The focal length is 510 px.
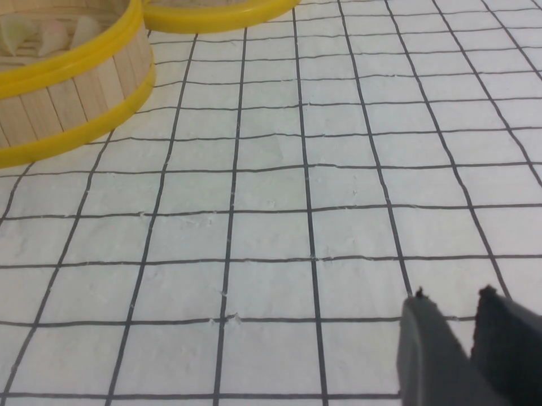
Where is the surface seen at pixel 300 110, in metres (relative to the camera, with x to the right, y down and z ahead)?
(0.023, -0.072, 0.400)

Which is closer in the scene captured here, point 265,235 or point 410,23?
point 265,235

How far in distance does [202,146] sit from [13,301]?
16.5cm

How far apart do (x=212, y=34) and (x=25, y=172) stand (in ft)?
0.789

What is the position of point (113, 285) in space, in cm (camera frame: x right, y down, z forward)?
(-8.7, 4.5, 27.9)

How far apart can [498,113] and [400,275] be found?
0.588 feet

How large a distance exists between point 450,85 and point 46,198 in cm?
31.5

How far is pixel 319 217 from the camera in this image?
1.019ft

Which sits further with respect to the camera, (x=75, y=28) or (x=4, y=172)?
(x=75, y=28)

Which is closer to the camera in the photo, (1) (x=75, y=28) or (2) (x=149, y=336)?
(2) (x=149, y=336)

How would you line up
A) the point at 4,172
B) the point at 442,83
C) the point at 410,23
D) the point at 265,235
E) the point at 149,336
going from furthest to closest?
1. the point at 410,23
2. the point at 442,83
3. the point at 4,172
4. the point at 265,235
5. the point at 149,336

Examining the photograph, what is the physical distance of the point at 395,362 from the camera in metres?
0.238

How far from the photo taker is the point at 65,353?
24.8 centimetres

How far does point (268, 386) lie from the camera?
231 millimetres

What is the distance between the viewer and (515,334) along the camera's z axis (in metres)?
0.099

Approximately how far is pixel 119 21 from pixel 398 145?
0.219 m

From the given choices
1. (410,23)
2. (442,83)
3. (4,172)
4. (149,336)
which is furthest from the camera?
(410,23)

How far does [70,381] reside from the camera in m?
0.236

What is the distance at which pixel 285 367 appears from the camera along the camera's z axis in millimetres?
238

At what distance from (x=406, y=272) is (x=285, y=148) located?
5.18 inches

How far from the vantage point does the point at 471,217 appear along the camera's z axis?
0.307m

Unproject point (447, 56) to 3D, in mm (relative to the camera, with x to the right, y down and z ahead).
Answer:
(152, -127, 450)

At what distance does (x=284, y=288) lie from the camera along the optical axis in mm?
272
